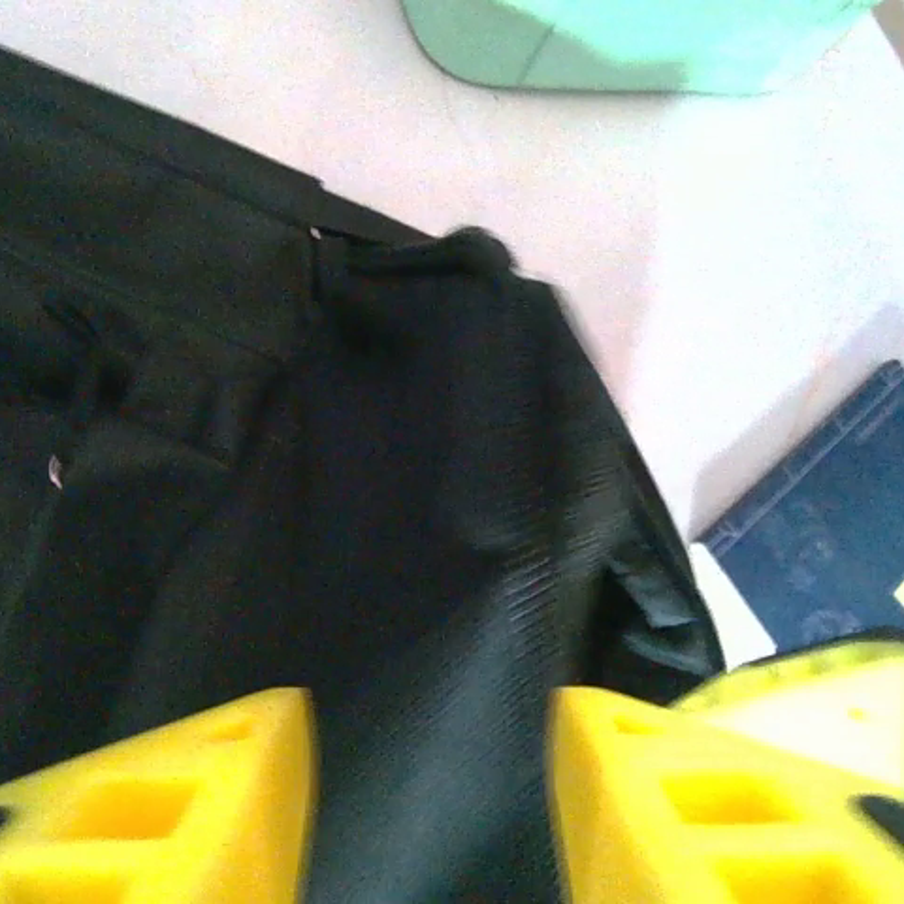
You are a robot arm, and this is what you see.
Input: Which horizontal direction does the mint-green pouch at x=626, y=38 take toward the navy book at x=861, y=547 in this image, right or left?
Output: Right
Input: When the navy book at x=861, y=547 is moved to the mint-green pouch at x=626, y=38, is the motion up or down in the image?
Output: Up
